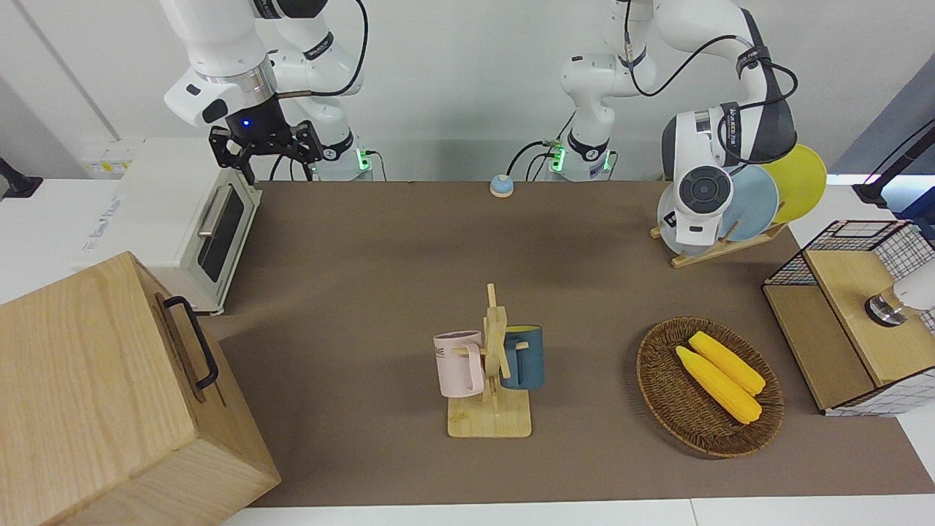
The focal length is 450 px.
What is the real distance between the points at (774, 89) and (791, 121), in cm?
5.7
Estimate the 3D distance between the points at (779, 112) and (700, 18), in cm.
20.4
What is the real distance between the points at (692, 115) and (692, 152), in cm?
6.9
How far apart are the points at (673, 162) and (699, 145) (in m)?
0.047
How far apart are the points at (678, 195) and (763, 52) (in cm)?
25.2
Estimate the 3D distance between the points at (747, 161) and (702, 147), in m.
0.084
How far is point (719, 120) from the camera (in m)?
0.686
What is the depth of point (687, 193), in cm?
68.2
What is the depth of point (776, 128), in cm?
65.2
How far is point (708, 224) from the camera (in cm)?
79.8
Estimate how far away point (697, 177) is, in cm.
67.1
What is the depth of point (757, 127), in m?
0.663
